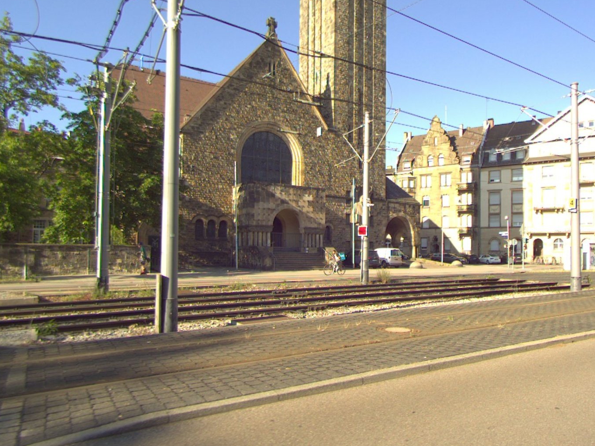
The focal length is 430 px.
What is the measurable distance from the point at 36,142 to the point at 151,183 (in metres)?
6.33

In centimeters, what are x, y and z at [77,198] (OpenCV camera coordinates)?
(-1207, -130, 2454)

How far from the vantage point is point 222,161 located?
124 ft

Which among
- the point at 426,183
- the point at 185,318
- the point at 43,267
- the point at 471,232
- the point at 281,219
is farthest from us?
the point at 426,183

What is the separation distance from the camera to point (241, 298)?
45.2 feet

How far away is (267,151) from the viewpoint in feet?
134

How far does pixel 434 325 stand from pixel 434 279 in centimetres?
1474

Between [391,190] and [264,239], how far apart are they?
19277mm

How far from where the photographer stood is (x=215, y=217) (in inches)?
1467

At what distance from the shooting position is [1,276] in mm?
21008

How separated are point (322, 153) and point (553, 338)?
37.7 metres

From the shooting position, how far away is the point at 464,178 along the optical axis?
72.7 m

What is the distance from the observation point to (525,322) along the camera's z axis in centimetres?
801

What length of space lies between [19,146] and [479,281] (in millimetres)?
24323

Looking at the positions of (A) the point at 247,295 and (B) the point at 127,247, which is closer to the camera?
(A) the point at 247,295

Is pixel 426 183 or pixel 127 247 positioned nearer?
pixel 127 247

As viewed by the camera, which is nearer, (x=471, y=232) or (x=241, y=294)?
(x=241, y=294)

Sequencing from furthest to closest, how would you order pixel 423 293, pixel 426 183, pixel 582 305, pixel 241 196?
pixel 426 183 → pixel 241 196 → pixel 423 293 → pixel 582 305

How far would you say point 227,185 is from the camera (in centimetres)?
3799

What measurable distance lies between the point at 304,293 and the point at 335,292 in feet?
4.10

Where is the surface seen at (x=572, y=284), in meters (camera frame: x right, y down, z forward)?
(10.28, 2.20, 15.56)

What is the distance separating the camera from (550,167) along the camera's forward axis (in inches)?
2580

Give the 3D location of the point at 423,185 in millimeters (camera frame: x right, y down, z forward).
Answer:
(22605, -6389, 76650)
